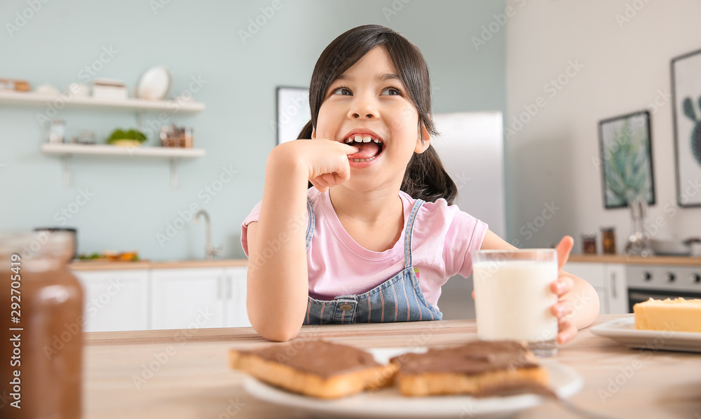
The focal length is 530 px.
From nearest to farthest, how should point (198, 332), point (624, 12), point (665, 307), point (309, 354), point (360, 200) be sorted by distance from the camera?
point (309, 354) → point (665, 307) → point (198, 332) → point (360, 200) → point (624, 12)

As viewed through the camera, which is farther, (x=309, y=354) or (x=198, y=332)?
(x=198, y=332)

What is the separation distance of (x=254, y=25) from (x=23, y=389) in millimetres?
3916

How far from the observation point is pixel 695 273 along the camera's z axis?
2.44 metres

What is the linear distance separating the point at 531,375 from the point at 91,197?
12.1 feet

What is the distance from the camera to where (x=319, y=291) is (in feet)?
3.89

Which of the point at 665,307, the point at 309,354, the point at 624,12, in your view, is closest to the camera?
the point at 309,354

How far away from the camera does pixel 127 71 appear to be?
3.65 meters

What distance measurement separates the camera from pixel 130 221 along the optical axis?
142 inches

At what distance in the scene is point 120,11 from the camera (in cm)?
365

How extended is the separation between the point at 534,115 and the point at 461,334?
3.84 meters

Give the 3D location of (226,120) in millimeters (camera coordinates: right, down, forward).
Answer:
(-901, -646, 3842)

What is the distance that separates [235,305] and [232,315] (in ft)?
0.22

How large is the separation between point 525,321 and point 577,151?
355 centimetres

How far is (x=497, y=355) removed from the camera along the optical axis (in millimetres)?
429

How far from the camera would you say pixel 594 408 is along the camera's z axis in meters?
0.43

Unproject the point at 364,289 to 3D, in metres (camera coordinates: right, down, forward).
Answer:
(0.03, 0.18, 1.19)

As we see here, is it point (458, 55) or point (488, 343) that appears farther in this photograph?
point (458, 55)

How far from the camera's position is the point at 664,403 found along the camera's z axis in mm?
447

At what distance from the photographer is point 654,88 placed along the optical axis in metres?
3.23

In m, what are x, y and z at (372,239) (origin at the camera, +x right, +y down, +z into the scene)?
(0.05, 0.08, 1.30)

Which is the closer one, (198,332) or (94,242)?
(198,332)

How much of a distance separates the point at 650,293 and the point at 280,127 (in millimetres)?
2616
